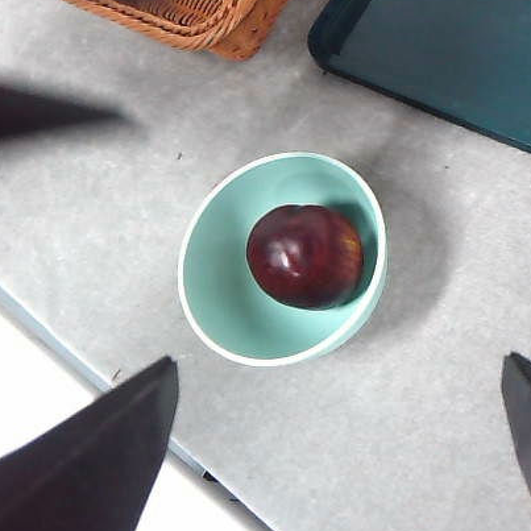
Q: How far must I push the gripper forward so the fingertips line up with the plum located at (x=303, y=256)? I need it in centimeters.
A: 17.7
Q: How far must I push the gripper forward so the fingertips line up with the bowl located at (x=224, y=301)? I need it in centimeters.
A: 19.4
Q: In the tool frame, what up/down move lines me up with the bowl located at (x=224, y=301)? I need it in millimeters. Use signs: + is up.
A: -85
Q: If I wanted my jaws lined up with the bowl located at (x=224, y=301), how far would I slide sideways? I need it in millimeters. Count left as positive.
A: +65
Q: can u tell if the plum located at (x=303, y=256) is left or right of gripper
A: left
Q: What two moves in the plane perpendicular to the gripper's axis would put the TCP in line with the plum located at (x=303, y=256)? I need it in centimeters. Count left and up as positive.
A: +1.9, -5.0
